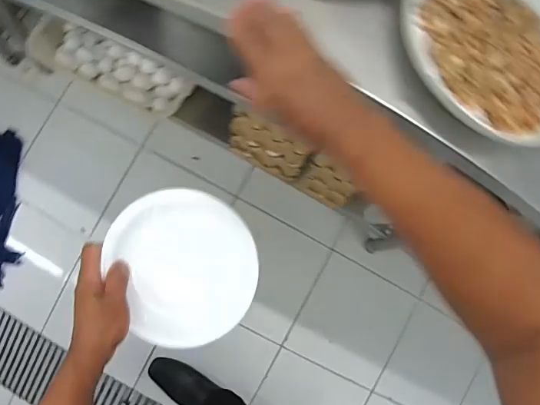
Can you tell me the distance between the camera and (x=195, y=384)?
1159 mm

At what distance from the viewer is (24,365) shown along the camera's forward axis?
3.743 ft

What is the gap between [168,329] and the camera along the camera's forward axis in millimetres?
521

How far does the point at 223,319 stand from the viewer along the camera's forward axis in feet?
1.758

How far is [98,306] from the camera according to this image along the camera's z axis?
0.473 meters

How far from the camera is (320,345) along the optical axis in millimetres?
1269

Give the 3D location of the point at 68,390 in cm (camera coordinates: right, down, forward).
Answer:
(-19.8, 18.1, 40.6)

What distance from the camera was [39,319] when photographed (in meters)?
1.171

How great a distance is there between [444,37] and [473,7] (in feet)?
0.255

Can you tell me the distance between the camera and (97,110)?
1.300 metres

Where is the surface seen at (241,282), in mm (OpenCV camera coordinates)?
(-34, 95, 553)

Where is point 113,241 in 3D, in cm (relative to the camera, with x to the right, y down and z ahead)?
(-18.3, 4.3, 53.2)

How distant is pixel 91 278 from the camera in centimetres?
49.0
